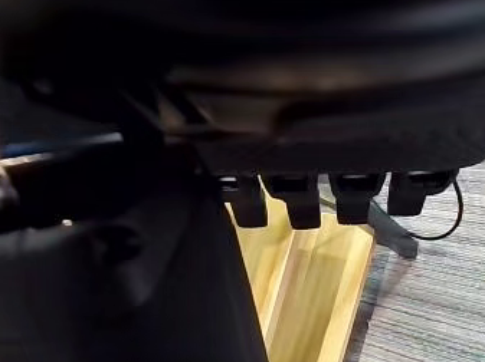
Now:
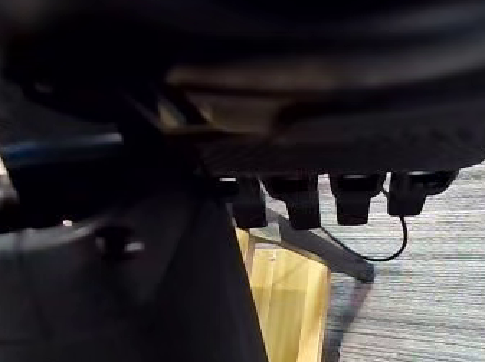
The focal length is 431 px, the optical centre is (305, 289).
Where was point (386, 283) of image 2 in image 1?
[428, 263]
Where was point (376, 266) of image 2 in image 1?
[421, 244]
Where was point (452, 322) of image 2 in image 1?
out of view
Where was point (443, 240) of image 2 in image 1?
out of view
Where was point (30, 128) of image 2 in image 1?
on the gripper
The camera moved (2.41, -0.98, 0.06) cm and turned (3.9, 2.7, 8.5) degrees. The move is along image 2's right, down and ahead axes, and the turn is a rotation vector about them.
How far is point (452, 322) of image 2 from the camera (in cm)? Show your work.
Same point in image 1: out of view, so can't triangulate
Estimated depth ≈ 58.7 cm
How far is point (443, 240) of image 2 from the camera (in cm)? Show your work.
Same point in image 1: out of view, so can't triangulate
Estimated depth ≈ 60.7 cm
